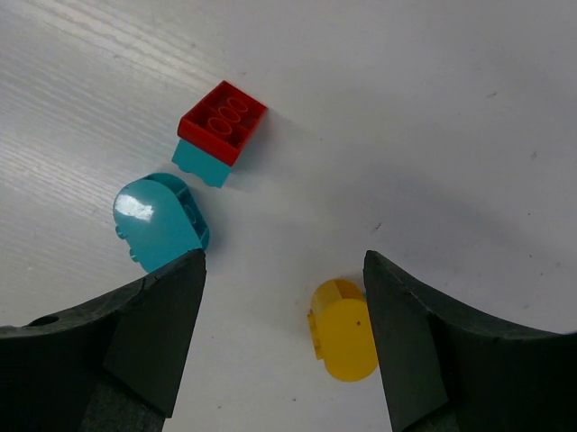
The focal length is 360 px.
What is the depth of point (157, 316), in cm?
9.9
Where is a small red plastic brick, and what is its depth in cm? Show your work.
Position in the image: (223, 121)
Opposite edges: (196, 105), (249, 138)
Size in pixels = sqrt((249 - 196)^2 + (138 - 105)^2) = 62 px
Actual size ≈ 3.1 cm
Depth = focal length * actual size / size in pixels = 360 * 3.1 / 62 = 18.0 cm
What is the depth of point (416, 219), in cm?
24.8
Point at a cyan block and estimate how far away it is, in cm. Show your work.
Position in the image: (191, 159)
Opposite edges: (175, 150), (226, 179)
Size in pixels = sqrt((226 - 175)^2 + (179 - 150)^2) = 59 px
Actual size ≈ 3.1 cm
Depth = focal length * actual size / size in pixels = 360 * 3.1 / 59 = 18.9 cm
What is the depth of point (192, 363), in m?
0.261
